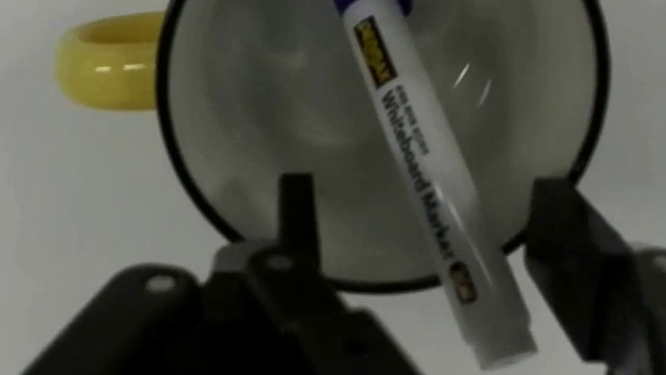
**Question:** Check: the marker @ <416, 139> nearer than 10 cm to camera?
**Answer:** No.

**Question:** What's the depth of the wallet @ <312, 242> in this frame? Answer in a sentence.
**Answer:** I can't spot any wallet.

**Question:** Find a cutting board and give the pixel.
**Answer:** I can't answer that: there isn't a cutting board in the photo.

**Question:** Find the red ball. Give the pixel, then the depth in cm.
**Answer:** I can't answer that: there isn't a red ball in the photo.

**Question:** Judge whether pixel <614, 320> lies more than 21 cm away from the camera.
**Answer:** No.

